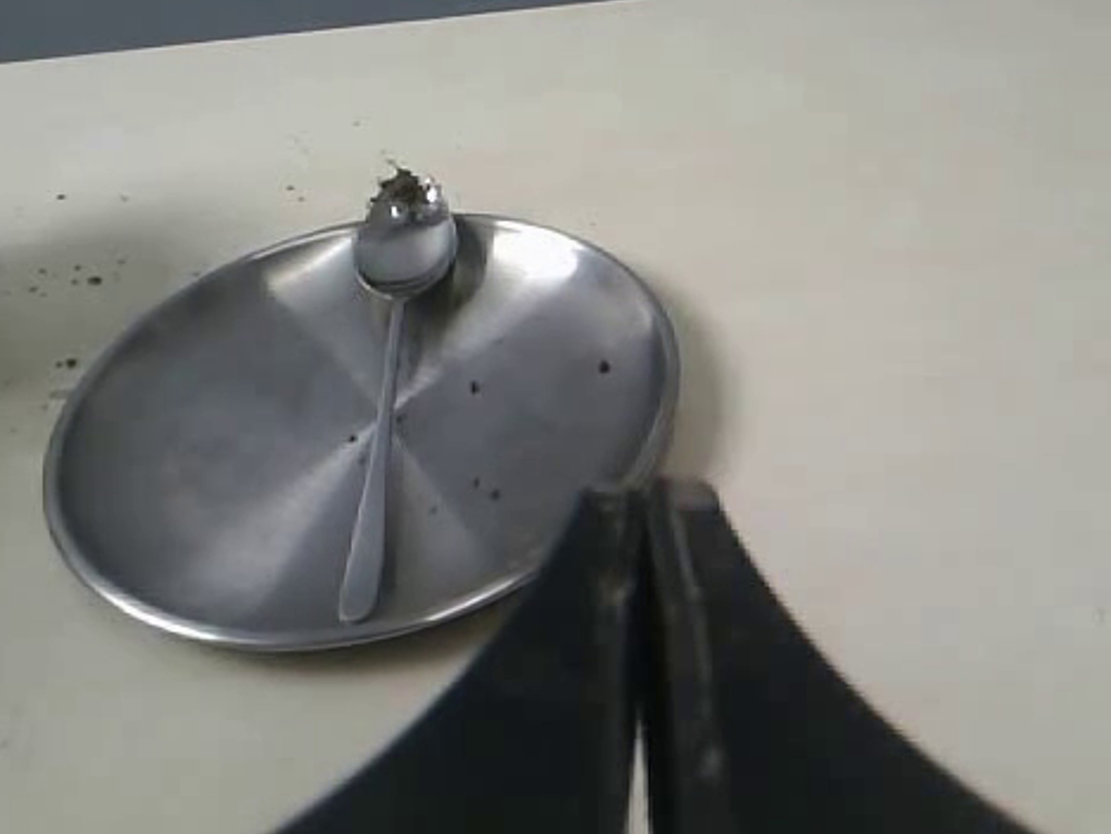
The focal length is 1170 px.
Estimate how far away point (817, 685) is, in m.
0.079
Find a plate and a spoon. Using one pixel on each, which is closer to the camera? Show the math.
Plate: at (205, 466), depth ≈ 38.8 cm
Spoon: at (404, 243), depth ≈ 44.1 cm
Depths: 38.8 < 44.1
Answer: plate
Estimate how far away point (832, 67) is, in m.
0.606
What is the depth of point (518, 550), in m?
0.353
